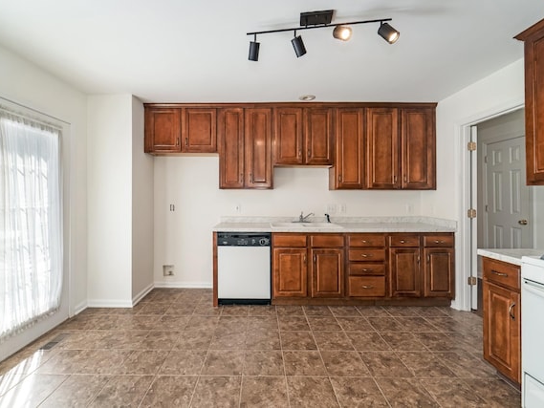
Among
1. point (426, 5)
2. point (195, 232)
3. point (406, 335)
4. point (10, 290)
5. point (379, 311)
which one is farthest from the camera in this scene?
point (195, 232)

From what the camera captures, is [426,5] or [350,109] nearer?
[426,5]

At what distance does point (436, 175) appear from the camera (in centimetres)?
365

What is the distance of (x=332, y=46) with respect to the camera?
225 cm

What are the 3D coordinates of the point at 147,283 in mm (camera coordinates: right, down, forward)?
(-1705, 1085, 3680)

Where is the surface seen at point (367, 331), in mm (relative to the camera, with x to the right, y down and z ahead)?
(938, 1253, 2735)

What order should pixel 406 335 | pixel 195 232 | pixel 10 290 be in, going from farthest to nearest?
1. pixel 195 232
2. pixel 406 335
3. pixel 10 290

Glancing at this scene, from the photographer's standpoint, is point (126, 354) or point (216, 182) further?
point (216, 182)

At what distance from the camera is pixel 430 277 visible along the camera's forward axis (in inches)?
131

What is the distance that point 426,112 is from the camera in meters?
3.64

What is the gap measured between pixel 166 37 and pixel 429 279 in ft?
12.1

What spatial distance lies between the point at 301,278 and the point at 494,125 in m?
3.74

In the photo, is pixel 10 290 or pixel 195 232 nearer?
pixel 10 290

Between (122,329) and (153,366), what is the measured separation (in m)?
0.82

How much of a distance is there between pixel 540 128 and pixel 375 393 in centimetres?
215

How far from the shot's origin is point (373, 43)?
2.21 metres

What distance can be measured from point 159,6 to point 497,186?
16.2 ft

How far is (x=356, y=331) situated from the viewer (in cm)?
273

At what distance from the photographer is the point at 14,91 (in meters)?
2.27

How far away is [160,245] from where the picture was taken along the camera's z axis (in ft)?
12.8

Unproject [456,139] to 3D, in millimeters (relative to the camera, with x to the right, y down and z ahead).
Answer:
(2163, -754, 3302)

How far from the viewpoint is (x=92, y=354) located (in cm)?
223

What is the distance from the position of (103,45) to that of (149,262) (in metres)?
2.65
